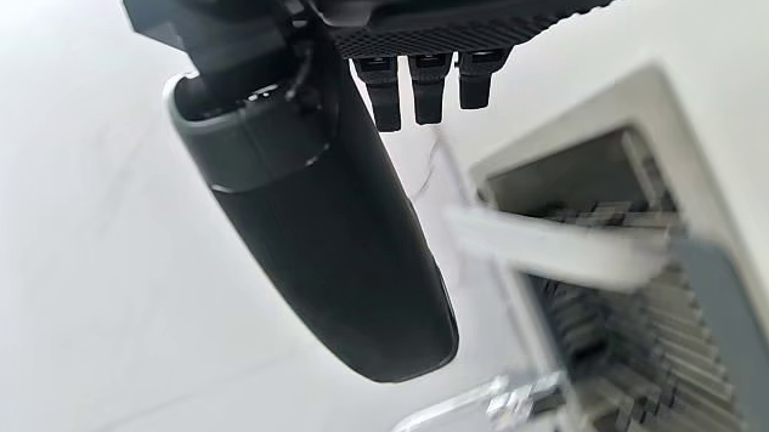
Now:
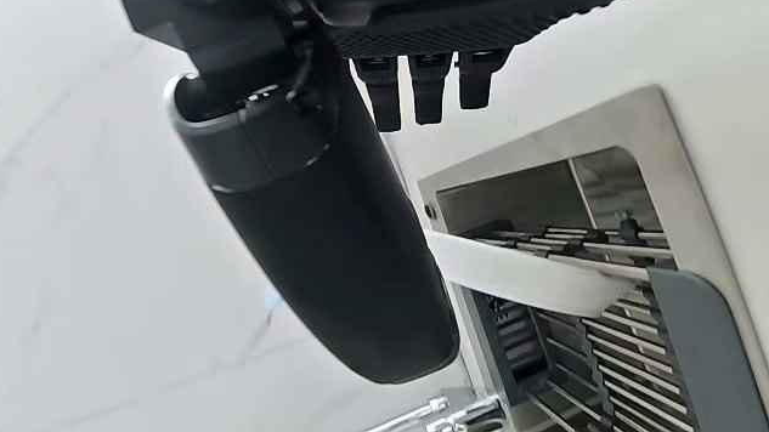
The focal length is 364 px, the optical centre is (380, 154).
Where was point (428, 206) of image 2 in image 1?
[480, 191]
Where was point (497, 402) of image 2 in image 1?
[557, 380]
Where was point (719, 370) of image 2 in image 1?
[733, 325]
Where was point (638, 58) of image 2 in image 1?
[637, 42]
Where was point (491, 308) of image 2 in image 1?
[546, 291]
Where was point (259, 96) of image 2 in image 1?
on the gripper
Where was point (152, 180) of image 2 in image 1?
hidden
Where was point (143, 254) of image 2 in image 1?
[230, 240]
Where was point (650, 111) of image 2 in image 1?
[652, 89]
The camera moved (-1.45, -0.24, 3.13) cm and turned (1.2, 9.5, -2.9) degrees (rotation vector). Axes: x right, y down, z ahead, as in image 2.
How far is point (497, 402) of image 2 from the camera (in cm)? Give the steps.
Match in image 1: (557, 380)
Lens distortion: small
Corrected for the turn = (557, 380) rotated by (-1.2, -9.5, 2.9) degrees = (478, 383)
Parallax in x = 478 - 497 = -19 px
Pixels from centre = 478 - 380 = 98 px
Depth = (focal length * move right - pixels from centre * move ahead) / parallax = (364 * (-1.45) - 98 * 3.13) / (-19) = (-527.8 - 306.74) / (-19) = -834.54 / (-19) = 43.9 cm
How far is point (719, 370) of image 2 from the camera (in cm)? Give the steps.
Match in image 1: (733, 325)
Lens distortion: small
Corrected for the turn = (733, 325) rotated by (-1.2, -9.5, 2.9) degrees = (626, 326)
Parallax in x = 626 - 719 = -93 px
Pixels from centre = 626 - 380 = 246 px
Depth = (focal length * move right - pixels from centre * move ahead) / parallax = (364 * (-1.45) - 246 * 3.13) / (-93) = (-527.8 - 769.98) / (-93) = -1297.78 / (-93) = 14.0 cm
